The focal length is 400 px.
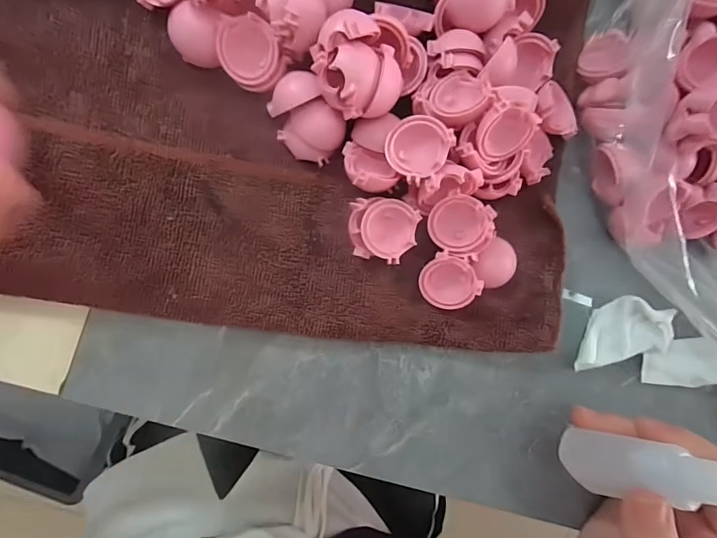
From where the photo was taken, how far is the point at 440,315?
22.1cm

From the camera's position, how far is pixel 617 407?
0.817ft

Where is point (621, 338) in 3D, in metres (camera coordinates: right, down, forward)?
(0.154, 0.041, 0.235)

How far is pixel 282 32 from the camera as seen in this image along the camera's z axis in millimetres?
180

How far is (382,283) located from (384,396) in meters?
0.065

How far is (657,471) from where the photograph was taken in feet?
0.559

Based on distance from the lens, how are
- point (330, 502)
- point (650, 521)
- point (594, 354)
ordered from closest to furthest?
1. point (650, 521)
2. point (594, 354)
3. point (330, 502)

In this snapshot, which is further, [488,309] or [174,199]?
[488,309]

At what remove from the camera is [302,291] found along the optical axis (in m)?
0.211

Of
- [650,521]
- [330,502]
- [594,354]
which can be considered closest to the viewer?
[650,521]

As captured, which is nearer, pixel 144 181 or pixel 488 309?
pixel 144 181

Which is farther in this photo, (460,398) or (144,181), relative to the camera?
(460,398)

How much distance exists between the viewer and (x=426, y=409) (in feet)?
0.756

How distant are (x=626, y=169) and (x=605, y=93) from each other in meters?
0.042

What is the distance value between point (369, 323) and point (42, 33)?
0.721 ft

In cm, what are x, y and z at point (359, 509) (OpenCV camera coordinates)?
(0.0, 22.4, 37.0)

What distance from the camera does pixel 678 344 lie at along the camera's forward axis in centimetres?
23.8

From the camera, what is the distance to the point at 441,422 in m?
0.232

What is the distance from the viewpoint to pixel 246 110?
209 mm

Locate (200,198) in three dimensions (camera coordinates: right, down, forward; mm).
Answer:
(-81, -36, 202)

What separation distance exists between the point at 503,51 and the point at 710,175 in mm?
138

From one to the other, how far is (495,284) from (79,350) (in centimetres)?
22.4

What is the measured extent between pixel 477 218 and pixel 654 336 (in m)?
0.132
